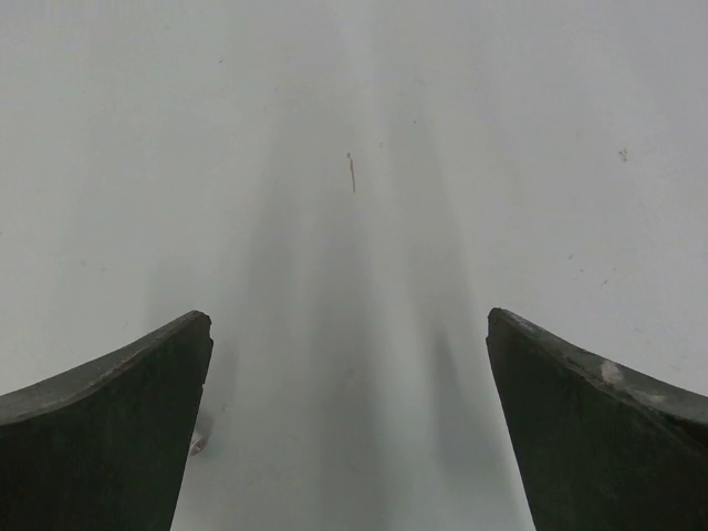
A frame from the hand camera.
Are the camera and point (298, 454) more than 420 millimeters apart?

No

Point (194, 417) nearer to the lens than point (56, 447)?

No

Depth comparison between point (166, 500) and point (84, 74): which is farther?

Point (84, 74)

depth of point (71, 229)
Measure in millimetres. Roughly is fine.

About 253 millimeters

